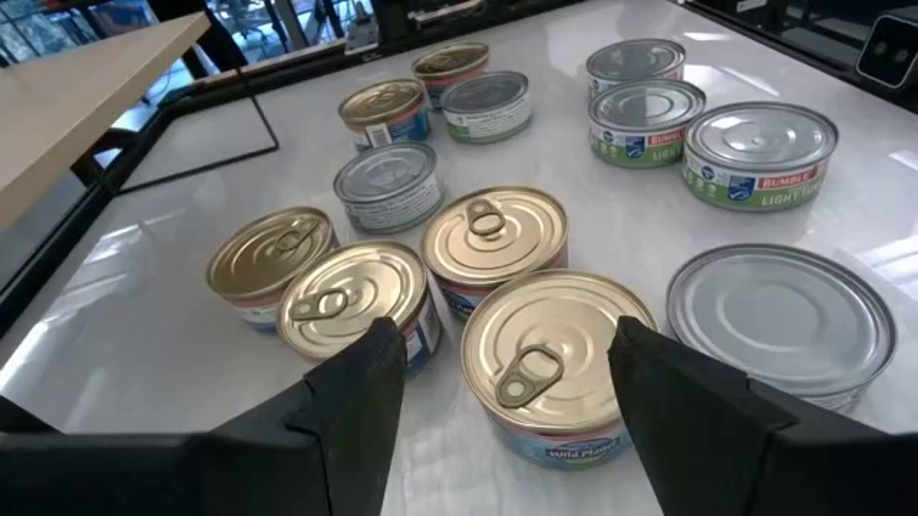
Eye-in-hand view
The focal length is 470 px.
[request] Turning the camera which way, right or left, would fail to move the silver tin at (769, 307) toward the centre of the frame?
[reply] left
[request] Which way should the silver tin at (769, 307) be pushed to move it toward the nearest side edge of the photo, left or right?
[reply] right
